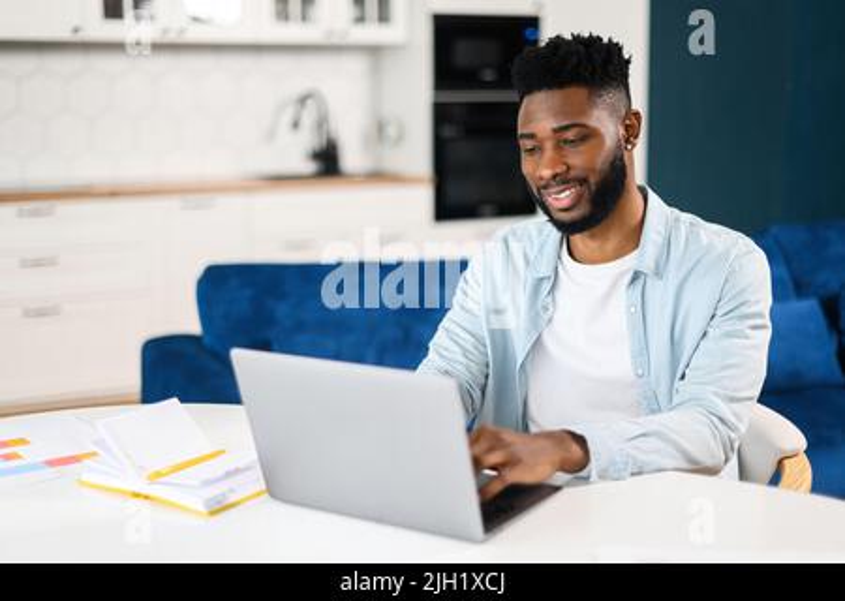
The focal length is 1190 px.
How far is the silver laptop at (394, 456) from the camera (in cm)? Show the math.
Endpoints: (248, 425), (557, 486)
Physical span: about 35.5 cm
Apparent span = sqrt((557 - 248)^2 + (486 - 425)^2) = 315 px
Depth = focal length * physical span / apparent span = 1190 * 35.5 / 315 = 134.1 cm
